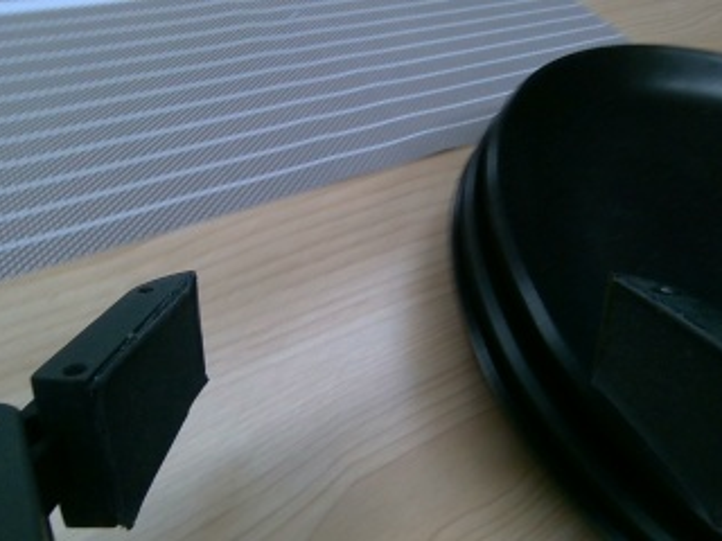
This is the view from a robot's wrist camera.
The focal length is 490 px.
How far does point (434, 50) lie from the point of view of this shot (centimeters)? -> 26.5
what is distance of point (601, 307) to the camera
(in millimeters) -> 170
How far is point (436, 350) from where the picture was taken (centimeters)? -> 16.4
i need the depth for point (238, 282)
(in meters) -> 0.166
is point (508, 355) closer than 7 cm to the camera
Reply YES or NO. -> NO.
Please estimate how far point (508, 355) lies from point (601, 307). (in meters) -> 0.063
